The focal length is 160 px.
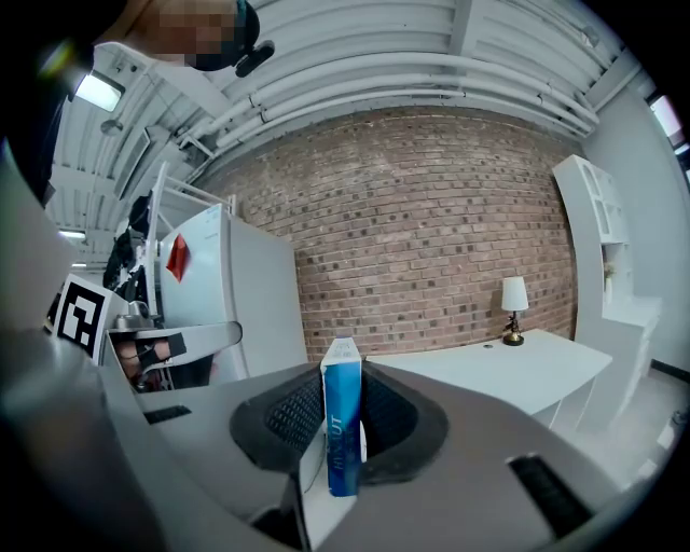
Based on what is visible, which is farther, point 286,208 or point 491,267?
point 286,208

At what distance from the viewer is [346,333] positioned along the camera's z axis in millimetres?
982

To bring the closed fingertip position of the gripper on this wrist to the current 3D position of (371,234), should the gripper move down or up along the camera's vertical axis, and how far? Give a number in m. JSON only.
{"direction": "up", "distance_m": 0.313}

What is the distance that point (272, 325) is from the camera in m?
0.67

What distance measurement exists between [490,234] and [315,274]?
1.14 m

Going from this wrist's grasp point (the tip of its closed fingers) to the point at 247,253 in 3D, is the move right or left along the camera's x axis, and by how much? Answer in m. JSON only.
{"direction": "left", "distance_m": 0.374}

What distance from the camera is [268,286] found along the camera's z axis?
69.1 centimetres

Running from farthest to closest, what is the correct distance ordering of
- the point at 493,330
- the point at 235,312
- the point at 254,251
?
the point at 493,330, the point at 254,251, the point at 235,312

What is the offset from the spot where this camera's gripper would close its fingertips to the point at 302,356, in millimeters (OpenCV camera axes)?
(-256, 420, 801)

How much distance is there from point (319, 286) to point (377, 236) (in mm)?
470

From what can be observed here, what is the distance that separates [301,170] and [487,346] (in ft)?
5.55

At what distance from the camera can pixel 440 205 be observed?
2.853ft

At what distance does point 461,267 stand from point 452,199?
427 mm

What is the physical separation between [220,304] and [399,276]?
2.826 feet

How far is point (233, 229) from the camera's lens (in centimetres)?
50.0

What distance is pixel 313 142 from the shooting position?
3.386 feet

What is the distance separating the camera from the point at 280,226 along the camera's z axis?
107.0 cm

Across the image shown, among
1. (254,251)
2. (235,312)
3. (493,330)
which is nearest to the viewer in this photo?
(235,312)

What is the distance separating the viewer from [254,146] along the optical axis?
1.14 m

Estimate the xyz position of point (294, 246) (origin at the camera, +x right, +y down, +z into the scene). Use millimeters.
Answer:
(-341, -209, 1047)

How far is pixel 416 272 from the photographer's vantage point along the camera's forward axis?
903mm

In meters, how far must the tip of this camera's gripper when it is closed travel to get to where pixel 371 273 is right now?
0.86

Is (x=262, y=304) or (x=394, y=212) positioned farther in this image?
(x=394, y=212)

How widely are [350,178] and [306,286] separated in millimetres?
767

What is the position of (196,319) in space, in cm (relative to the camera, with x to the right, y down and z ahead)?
(-54.1, 15.2, 45.8)

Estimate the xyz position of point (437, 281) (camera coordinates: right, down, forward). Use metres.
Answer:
(0.532, 0.025, 0.880)
